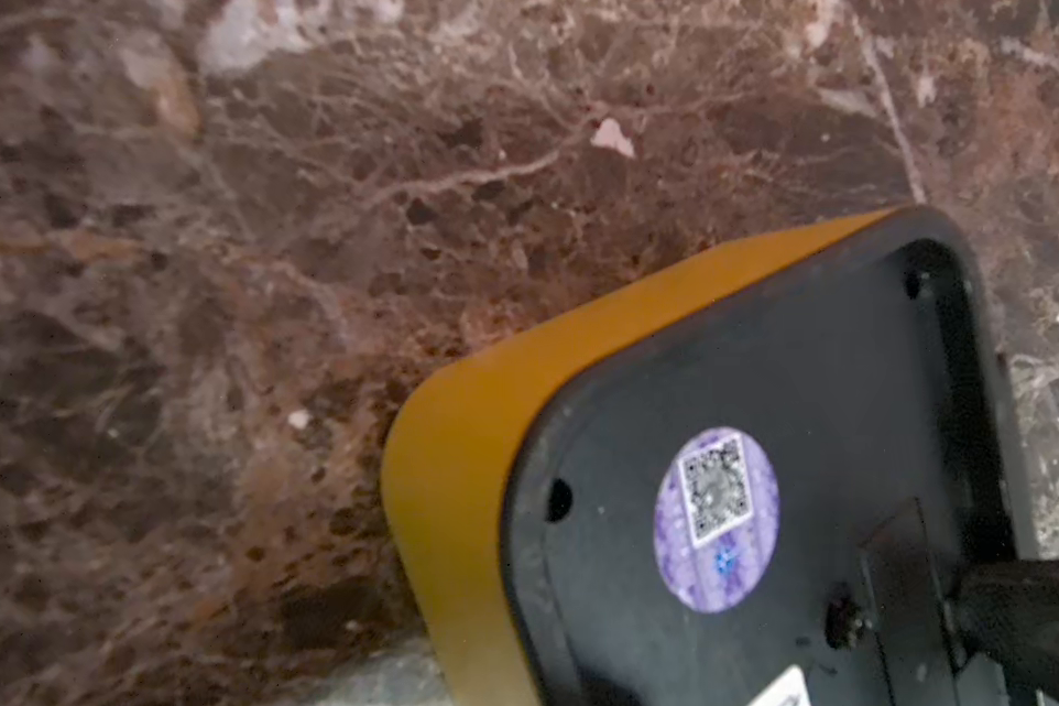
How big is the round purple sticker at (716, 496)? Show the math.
Real size ≈ 2.4 cm
Opposite edges: (716, 427), (716, 611)
Size in pixels = 611 − 427 = 184 px
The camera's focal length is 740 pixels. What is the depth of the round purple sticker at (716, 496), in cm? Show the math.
Depth = focal length × real size / size in pixels = 740 × 2.4 / 184 = 9.7 cm
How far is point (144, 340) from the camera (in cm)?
9.4
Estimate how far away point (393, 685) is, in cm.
11.3
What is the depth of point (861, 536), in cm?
11.9
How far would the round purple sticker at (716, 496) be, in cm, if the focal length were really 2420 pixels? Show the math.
Depth = focal length × real size / size in pixels = 2420 × 2.4 / 184 = 31.6 cm
